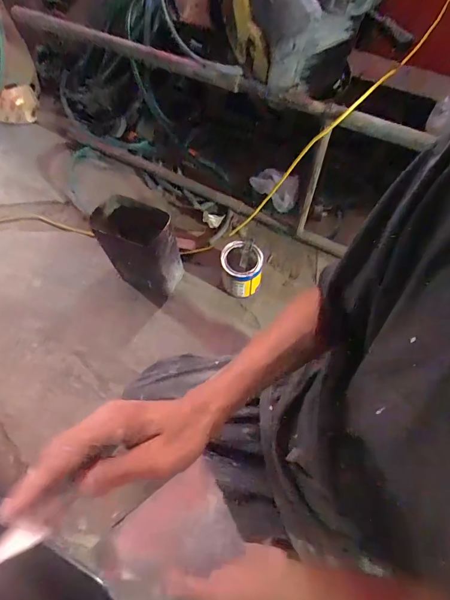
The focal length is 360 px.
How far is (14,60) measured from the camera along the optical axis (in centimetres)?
119.2

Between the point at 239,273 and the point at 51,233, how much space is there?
69.8 cm

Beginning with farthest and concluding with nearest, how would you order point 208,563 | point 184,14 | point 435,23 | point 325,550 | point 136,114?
1. point 136,114
2. point 184,14
3. point 435,23
4. point 325,550
5. point 208,563

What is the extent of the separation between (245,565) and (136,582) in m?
0.107

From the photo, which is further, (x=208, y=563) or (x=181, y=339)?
(x=181, y=339)

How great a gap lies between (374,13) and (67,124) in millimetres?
1063

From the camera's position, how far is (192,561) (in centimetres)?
35.1

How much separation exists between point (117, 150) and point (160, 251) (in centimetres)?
48.6

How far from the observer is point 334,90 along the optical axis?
0.852 metres

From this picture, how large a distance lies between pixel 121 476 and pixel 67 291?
2.911ft

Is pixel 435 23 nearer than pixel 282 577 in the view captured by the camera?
No

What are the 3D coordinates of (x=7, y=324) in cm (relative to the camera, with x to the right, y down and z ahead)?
(-63.4, 7.1, 105.2)

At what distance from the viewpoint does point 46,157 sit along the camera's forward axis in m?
1.264

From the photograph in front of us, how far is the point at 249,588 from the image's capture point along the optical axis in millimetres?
350

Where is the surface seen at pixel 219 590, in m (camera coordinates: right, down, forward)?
(-0.005, 0.274, 0.340)

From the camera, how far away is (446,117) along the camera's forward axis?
724mm

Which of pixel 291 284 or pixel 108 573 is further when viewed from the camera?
pixel 291 284

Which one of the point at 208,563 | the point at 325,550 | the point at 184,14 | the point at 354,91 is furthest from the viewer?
the point at 184,14

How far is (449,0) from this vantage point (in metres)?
0.739

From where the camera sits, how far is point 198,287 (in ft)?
3.492

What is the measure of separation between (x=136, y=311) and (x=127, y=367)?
0.563 ft

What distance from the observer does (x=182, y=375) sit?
0.755 meters

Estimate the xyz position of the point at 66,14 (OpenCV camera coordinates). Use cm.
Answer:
(-64.6, -116.6, 147.3)
